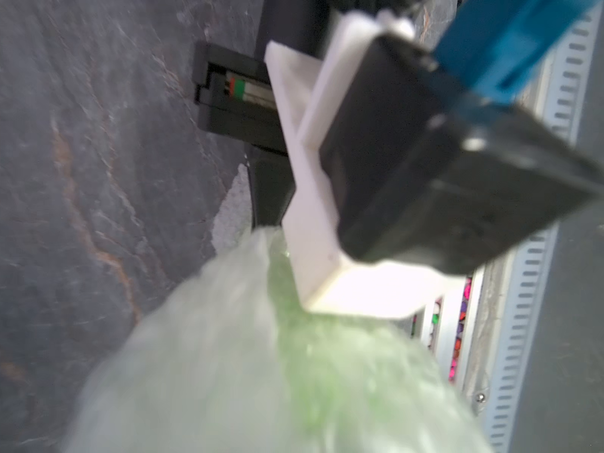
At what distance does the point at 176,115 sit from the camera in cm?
18.0

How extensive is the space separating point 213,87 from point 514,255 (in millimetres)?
307

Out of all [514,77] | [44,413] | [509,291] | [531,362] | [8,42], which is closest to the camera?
[514,77]

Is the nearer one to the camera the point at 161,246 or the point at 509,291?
the point at 161,246

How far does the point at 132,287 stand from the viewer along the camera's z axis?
0.193m

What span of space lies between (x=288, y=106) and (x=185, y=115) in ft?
0.483

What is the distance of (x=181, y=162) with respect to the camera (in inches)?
7.33

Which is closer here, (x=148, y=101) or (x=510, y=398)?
(x=148, y=101)

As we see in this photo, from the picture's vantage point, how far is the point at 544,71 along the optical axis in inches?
9.53

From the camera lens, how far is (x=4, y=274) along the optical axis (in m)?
0.171

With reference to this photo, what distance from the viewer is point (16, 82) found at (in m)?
0.155

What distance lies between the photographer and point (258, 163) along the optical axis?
0.351ft

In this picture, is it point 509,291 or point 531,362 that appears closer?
point 509,291

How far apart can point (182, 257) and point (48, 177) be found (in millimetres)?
108

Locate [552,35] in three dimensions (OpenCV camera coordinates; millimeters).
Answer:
(33, -24, 36)

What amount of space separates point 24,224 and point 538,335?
1.575ft

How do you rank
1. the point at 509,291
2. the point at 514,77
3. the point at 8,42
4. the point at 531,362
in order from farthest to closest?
the point at 531,362 > the point at 509,291 > the point at 8,42 > the point at 514,77

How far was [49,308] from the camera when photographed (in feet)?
0.596

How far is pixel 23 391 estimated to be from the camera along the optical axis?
0.187 m

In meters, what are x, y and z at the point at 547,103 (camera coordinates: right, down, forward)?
(0.221, -0.105, 0.248)

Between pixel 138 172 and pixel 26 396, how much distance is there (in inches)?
7.66

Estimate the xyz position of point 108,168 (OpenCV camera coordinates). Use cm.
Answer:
(-14.3, -4.0, 17.6)

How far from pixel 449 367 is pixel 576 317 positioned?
0.150 metres
